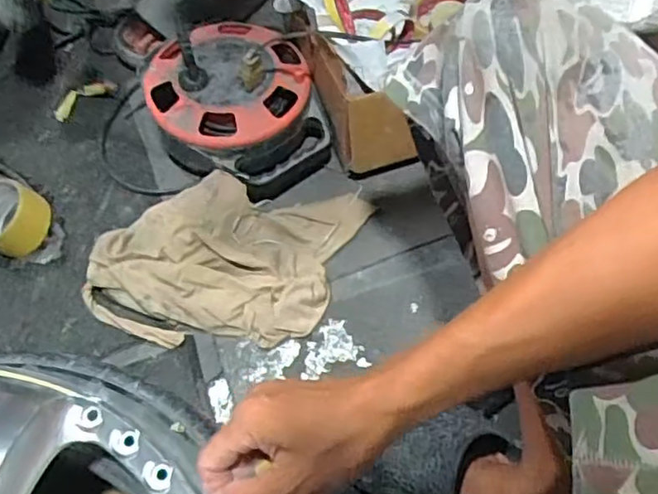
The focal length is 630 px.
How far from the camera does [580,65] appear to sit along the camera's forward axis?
37.9cm

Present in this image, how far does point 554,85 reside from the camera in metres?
0.381

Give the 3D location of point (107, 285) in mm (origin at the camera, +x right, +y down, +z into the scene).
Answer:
(-253, 44, 727)

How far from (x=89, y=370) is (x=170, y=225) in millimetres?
235

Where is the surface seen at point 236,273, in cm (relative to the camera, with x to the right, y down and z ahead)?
(-10.8, 3.1, 73.7)

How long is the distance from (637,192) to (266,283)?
1.509 feet

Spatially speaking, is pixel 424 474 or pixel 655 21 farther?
pixel 655 21

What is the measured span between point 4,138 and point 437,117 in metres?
0.654

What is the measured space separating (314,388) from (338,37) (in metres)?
0.438

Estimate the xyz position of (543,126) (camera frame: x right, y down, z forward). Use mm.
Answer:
(130, -73, 382)

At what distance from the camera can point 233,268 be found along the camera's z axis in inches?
28.93

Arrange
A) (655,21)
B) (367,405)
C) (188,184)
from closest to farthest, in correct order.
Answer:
(367,405) → (655,21) → (188,184)

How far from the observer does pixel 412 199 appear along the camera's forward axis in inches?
31.03

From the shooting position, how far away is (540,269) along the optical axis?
34.4 cm

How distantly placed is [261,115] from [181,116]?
96mm

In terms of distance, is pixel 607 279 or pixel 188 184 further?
pixel 188 184

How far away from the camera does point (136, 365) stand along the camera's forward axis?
0.708 metres

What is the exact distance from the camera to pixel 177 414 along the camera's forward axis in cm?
52.0

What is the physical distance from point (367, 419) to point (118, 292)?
18.05 inches

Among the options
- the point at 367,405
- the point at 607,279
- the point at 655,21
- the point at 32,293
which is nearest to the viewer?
the point at 607,279

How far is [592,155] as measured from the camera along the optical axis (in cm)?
37.4

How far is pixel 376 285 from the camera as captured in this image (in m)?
0.734

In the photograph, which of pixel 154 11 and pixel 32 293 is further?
pixel 154 11
